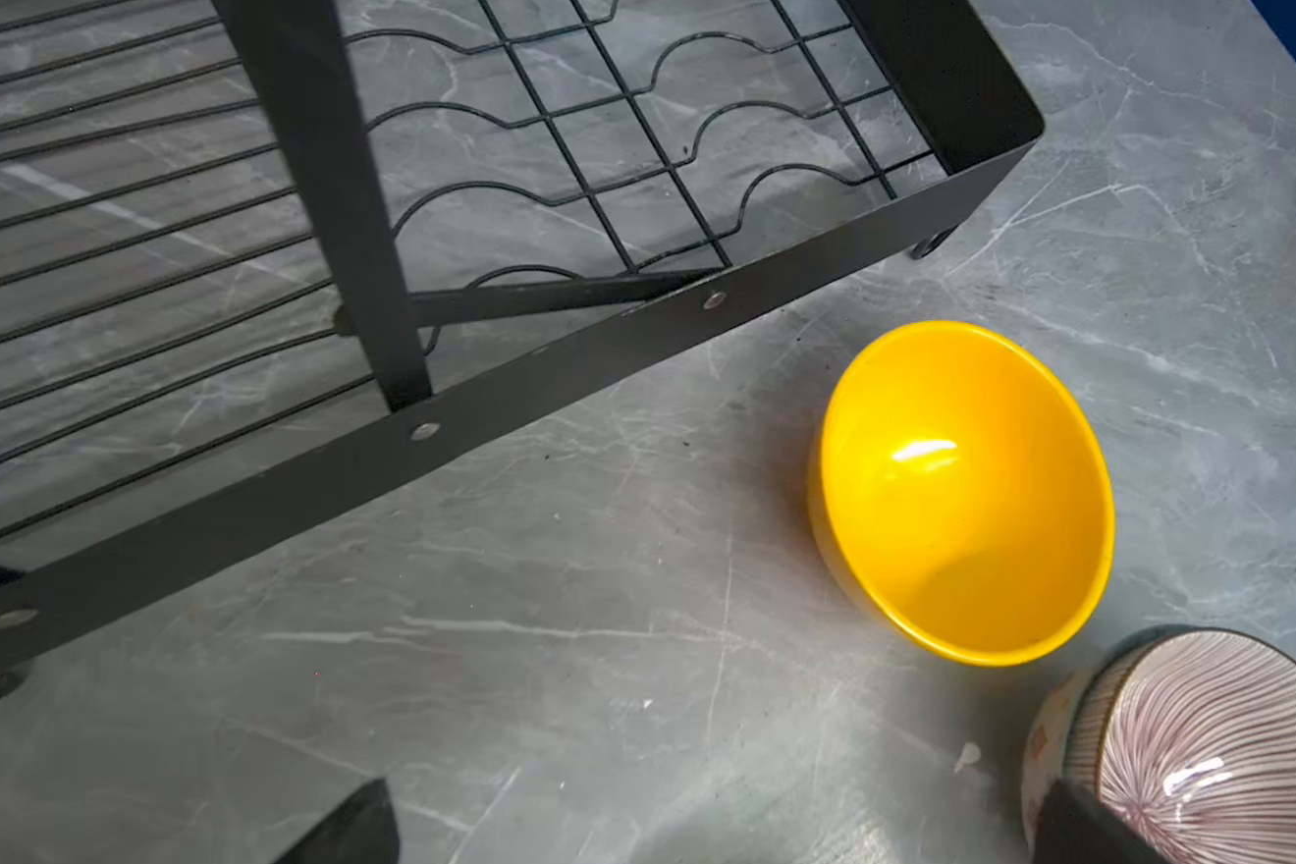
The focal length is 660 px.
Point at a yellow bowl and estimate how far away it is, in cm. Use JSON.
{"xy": [964, 521], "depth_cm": 27.4}
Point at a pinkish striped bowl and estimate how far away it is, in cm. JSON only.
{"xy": [1207, 738], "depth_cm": 24.4}
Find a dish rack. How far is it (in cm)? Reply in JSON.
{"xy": [211, 289], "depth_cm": 23.5}
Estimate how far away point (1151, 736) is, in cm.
24.3
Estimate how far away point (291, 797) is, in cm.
20.1
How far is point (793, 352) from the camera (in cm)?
29.1
